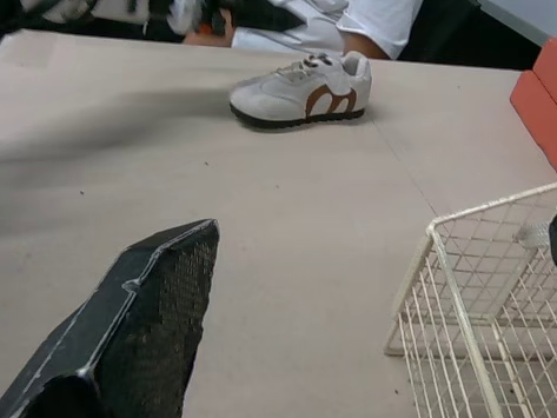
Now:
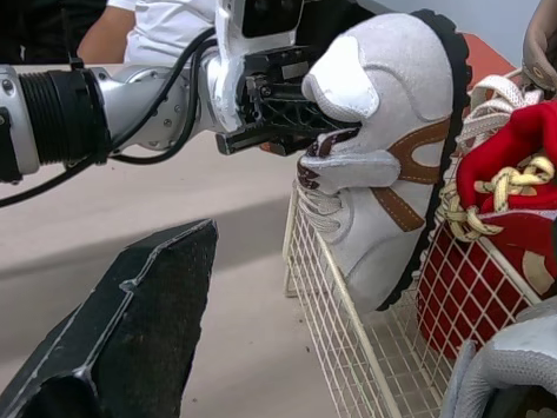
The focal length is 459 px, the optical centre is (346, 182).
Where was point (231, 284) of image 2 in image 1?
[324, 327]
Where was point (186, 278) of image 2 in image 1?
on the gripper
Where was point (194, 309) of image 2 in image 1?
on the gripper
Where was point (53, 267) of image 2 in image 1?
hidden
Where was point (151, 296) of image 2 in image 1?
on the gripper
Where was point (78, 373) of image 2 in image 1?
on the gripper
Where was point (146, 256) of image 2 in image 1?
on the gripper
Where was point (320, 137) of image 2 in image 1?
moved
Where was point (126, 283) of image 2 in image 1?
on the gripper
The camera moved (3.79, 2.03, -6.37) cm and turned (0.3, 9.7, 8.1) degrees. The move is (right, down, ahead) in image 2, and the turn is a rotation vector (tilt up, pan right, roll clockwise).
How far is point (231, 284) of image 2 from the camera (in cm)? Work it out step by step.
Match in image 1: (324, 327)
Lens distortion: small
Corrected for the turn = (324, 327) rotated by (-0.3, -9.7, -8.1) degrees = (266, 340)
Disparity in y = 340 - 284 = 56 px
Pixels from centre = 340 - 182 = 158 px
Depth = (focal length * move down - pixels from centre * move ahead) / disparity = (459 * 2.03 - 158 * (-6.37)) / 56 = (931.77 - (-1006.46)) / 56 = 1938.23 / 56 = 34.6 cm
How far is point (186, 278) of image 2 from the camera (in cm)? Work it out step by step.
Match in image 1: it moves with the camera, so can't triangulate
Estimated depth ~ 8.4 cm
